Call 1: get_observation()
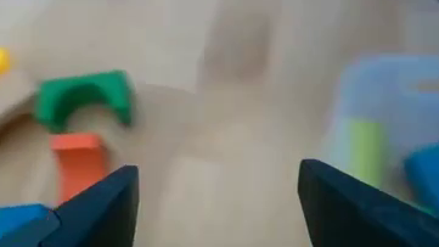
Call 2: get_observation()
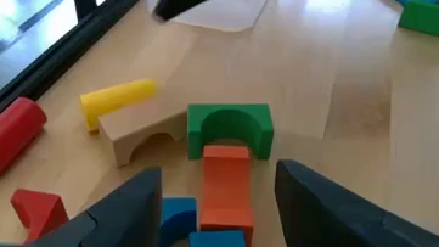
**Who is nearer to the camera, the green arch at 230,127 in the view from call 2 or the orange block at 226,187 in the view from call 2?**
The orange block

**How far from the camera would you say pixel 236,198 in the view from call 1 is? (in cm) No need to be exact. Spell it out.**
Twenty-six centimetres

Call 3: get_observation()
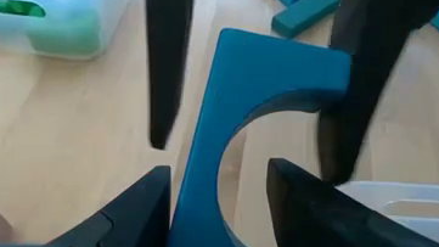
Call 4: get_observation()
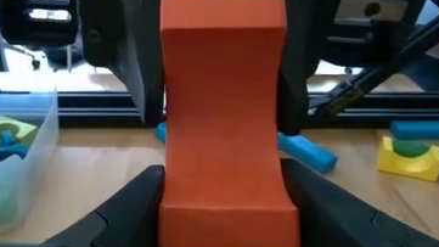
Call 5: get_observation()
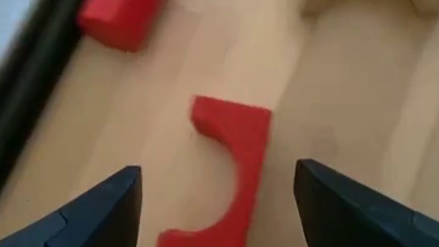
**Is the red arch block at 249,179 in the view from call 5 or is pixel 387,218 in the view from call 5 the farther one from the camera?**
The red arch block at 249,179 in the view from call 5

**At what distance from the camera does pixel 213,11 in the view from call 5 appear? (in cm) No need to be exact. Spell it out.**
Nineteen centimetres

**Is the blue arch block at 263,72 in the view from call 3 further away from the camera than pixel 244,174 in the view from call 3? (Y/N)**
N

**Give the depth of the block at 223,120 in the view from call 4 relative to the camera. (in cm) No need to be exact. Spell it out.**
Ten centimetres

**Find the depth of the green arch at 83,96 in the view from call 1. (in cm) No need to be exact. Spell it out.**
Twenty-seven centimetres

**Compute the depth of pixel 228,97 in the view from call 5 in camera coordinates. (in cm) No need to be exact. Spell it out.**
Eighteen centimetres

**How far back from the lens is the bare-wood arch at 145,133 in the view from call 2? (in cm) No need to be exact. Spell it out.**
Twenty-eight centimetres

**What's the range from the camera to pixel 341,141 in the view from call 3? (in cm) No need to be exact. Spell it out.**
Ten centimetres

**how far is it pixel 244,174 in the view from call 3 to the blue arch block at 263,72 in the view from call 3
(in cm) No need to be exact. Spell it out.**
Twenty-one centimetres

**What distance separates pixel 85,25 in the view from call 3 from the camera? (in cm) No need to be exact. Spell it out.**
Thirty-two centimetres

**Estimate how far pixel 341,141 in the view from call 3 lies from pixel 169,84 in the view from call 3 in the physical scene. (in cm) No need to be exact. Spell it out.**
Four centimetres

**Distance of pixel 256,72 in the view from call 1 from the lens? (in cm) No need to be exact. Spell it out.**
Thirty centimetres

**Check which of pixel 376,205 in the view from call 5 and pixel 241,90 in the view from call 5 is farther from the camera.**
Pixel 241,90 in the view from call 5

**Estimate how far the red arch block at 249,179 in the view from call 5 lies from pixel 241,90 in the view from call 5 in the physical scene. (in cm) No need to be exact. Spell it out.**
Five centimetres

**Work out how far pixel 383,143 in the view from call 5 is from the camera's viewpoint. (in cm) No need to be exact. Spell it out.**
Seventeen centimetres

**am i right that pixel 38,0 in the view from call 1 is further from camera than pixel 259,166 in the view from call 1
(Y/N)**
Y

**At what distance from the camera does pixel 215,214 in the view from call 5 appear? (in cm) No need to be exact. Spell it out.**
Seventeen centimetres

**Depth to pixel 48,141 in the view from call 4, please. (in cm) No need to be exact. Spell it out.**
Forty-four centimetres

